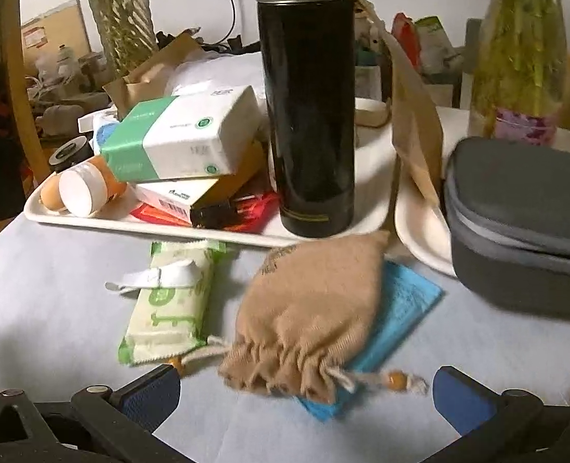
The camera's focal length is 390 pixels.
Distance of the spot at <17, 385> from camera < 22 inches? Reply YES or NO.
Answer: YES.
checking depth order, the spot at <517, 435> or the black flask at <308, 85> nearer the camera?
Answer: The spot at <517, 435>.
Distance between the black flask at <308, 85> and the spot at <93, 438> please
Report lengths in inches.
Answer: 9.2 inches.
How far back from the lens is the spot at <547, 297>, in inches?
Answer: 8.1 inches.
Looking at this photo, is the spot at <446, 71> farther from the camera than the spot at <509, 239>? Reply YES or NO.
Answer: YES.
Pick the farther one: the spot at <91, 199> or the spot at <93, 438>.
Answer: The spot at <91, 199>.
